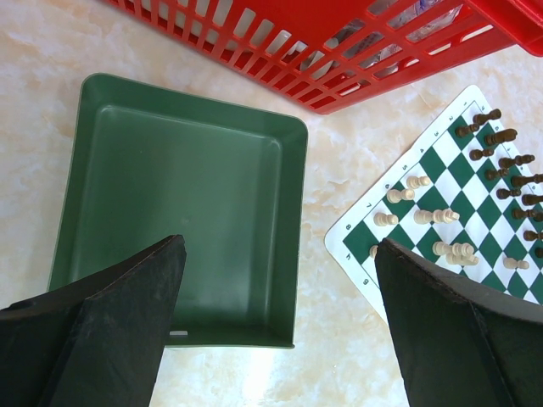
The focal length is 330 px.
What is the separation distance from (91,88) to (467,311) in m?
0.28

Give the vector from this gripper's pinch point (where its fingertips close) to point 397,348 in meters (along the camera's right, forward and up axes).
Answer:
(0.044, -0.028, -0.034)

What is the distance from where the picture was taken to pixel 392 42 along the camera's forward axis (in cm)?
21.3

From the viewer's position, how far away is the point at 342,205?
0.37 metres

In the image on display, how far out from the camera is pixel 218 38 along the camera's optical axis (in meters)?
0.28

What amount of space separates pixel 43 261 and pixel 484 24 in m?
0.34

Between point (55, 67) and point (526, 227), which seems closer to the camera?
point (55, 67)

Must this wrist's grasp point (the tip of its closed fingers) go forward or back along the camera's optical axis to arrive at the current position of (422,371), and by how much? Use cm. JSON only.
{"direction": "back", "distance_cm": 5.0}

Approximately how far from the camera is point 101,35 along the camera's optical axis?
29.9cm

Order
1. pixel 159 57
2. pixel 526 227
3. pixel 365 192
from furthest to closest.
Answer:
pixel 526 227, pixel 365 192, pixel 159 57

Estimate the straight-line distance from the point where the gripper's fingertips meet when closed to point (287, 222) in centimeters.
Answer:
16.6

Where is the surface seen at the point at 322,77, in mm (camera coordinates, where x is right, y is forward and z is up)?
(40, 282, 108)

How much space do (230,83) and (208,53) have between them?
3.6 cm

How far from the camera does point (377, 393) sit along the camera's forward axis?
370mm

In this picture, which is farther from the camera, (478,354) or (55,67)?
(55,67)

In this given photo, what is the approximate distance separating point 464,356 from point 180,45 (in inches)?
13.48

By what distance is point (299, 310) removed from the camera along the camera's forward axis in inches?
13.60

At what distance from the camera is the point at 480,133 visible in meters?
0.46

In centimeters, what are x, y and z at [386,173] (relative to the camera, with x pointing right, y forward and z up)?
(13.3, 39.8, 3.7)

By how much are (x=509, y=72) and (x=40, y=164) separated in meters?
0.62

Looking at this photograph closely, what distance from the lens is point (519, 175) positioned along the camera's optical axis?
0.49 metres

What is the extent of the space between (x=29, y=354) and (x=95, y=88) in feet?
0.81

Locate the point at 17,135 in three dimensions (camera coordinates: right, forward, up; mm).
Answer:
(-213, 270, 57)

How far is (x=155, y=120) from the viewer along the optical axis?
0.31 m

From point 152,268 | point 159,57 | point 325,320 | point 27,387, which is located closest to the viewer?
point 27,387

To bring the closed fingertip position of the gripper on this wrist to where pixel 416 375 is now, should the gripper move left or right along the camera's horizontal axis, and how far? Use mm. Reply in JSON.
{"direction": "right", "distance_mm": 44}

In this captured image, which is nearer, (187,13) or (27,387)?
(27,387)
